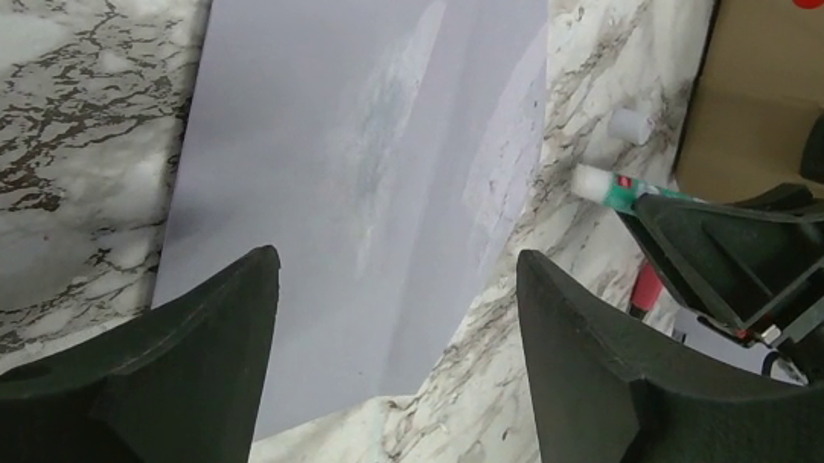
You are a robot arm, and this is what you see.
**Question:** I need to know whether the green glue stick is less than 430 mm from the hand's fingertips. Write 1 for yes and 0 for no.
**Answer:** 1

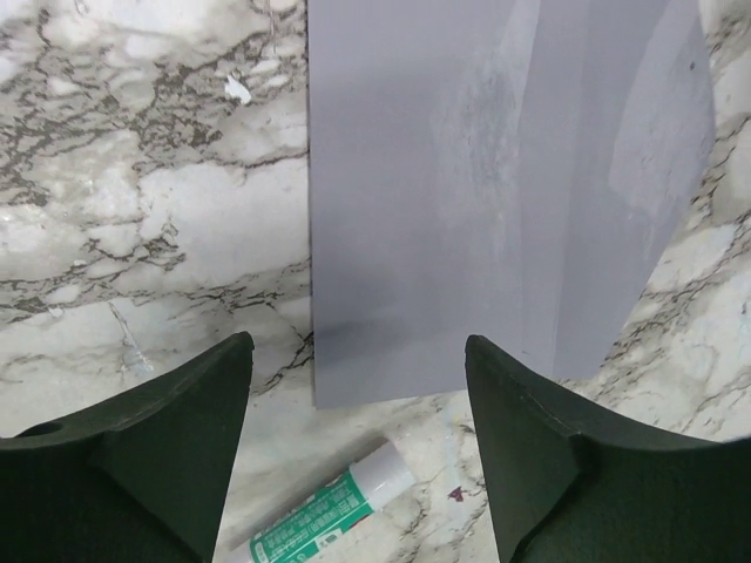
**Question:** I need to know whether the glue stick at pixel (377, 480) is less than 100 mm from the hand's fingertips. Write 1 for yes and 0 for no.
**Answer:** 1

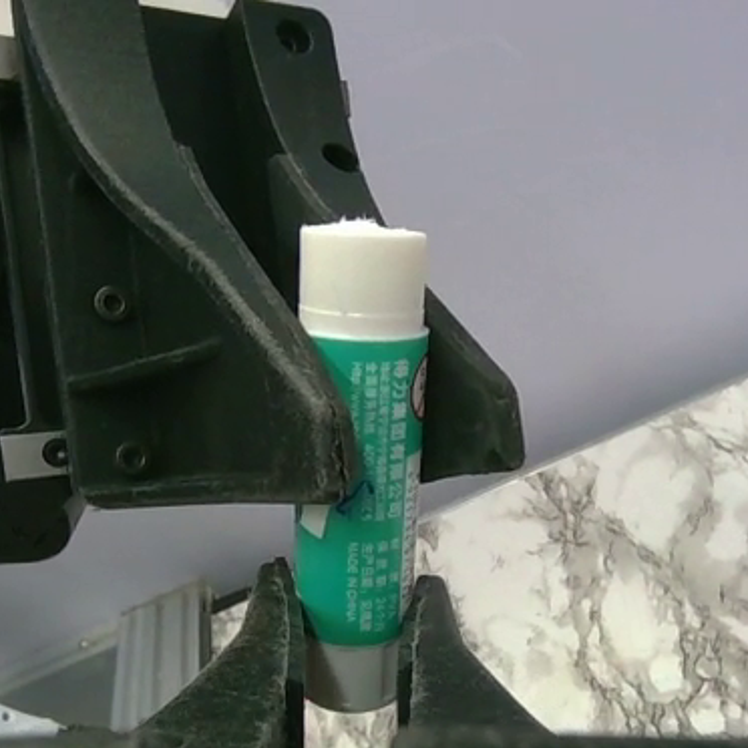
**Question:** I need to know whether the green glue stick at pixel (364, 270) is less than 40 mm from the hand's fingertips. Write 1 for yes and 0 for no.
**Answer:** 0

